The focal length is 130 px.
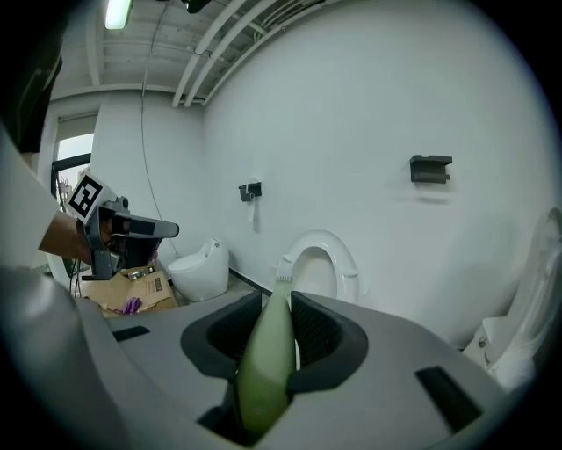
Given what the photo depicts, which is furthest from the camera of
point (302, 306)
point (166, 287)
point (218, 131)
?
point (218, 131)

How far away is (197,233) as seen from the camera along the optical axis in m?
1.709

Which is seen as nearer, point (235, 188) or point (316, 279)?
point (316, 279)

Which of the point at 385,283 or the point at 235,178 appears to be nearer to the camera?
the point at 385,283

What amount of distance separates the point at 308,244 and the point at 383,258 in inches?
17.92

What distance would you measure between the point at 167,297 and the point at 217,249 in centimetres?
68.4

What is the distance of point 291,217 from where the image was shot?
3.027ft

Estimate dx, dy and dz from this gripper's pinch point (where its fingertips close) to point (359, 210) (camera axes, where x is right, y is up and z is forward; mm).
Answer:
(429, 139, 518)

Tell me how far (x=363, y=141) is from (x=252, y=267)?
139.3 centimetres

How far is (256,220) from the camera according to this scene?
3.826 feet

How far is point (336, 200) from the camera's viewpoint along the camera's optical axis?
695 millimetres

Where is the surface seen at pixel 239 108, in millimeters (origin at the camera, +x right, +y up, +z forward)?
(-388, 1179, 1033)

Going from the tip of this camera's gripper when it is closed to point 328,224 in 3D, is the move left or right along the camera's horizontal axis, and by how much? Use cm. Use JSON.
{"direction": "right", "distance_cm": 30.5}

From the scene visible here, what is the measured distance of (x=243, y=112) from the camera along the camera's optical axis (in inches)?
39.71

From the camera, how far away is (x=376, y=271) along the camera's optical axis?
61.1cm

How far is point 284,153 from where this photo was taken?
2.780 feet

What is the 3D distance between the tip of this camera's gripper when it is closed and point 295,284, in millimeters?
497

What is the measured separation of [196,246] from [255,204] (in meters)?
1.222

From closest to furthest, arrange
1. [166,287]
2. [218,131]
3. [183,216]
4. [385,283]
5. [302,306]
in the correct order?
1. [302,306]
2. [385,283]
3. [166,287]
4. [218,131]
5. [183,216]

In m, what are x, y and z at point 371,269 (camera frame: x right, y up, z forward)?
(0.513, -0.235, 0.630)

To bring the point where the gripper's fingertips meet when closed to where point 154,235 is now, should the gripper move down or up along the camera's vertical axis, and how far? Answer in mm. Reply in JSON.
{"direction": "up", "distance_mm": 39}

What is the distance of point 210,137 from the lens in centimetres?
147.7

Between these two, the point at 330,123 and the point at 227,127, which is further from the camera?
the point at 227,127

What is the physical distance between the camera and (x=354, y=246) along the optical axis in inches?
26.63

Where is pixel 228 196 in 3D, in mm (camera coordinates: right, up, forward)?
(-550, 339, 1402)

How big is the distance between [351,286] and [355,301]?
52 millimetres

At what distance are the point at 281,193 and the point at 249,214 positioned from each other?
1.132 feet
